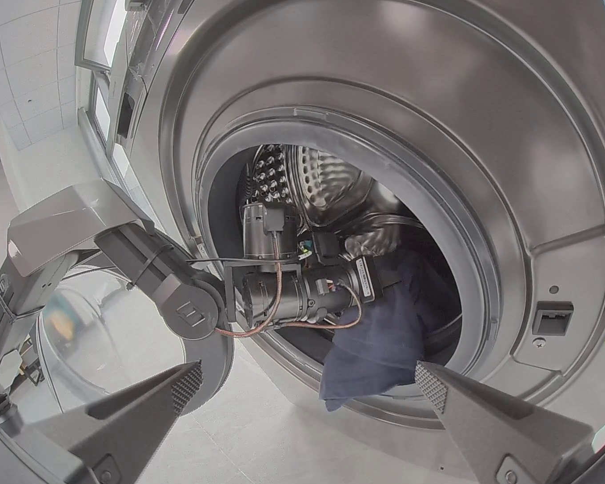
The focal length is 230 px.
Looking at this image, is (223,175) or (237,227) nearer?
(223,175)

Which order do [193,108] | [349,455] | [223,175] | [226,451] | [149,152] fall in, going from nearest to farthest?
[193,108] < [223,175] < [149,152] < [349,455] < [226,451]

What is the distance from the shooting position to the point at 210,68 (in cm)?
13.9

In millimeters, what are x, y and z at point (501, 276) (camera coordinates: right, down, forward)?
(106, 18, 99)

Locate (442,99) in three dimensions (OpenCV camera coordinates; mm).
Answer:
(58, -60, 79)

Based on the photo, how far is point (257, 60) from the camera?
0.383 feet

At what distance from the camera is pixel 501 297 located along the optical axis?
103mm

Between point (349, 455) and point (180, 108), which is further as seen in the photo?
point (349, 455)

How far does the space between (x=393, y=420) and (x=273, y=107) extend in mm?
378

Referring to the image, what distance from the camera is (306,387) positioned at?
387 mm

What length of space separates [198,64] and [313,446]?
0.716m

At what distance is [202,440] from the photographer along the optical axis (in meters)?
0.541

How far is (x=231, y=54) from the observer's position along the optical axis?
4.81 inches

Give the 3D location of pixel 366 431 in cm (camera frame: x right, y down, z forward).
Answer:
(12.0, 35.3, 34.4)

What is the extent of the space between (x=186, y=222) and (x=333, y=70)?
0.301 m

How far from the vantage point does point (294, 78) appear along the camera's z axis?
0.370 ft

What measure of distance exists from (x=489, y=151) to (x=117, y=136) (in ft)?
1.533

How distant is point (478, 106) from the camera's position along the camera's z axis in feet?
0.232

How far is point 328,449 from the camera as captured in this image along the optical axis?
428mm

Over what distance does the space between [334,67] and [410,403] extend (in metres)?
0.322

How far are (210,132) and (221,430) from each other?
79.7 centimetres

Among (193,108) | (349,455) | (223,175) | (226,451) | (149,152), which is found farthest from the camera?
(226,451)

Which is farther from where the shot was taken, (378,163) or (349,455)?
(349,455)
